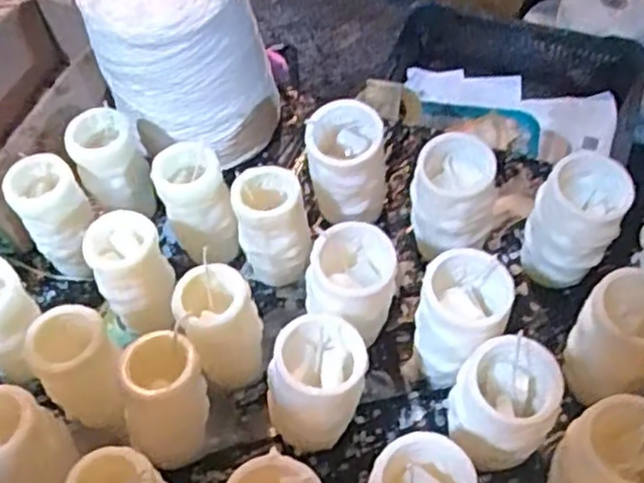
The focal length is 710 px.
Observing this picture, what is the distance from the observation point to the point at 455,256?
0.488 metres

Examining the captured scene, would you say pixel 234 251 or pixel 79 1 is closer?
pixel 79 1

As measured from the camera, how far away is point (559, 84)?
1.526 m

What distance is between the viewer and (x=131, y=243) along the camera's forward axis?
0.524m

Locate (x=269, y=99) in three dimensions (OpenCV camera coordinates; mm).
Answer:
(-47, -129, 646)

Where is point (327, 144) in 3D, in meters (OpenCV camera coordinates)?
(0.005, -0.079, 0.575)

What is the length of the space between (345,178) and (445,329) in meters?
0.143

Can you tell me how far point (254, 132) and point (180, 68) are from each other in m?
0.111

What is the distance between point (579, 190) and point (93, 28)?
38.5cm

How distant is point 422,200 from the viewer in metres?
0.544

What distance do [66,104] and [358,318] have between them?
1.062 feet

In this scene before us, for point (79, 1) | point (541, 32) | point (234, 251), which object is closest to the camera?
point (79, 1)

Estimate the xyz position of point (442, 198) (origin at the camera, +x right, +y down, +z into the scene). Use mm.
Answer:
(87, -31, 515)

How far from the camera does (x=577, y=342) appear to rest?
0.493 m

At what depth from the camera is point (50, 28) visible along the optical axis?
69.2cm

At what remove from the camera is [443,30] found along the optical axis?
154.0 cm

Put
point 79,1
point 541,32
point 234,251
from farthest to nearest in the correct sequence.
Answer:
point 541,32
point 234,251
point 79,1

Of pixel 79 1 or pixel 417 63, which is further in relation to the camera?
pixel 417 63

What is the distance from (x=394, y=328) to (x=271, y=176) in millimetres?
160

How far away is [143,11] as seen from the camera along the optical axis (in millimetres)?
521

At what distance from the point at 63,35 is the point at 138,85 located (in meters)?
0.196

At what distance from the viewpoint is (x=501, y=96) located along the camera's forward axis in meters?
1.587
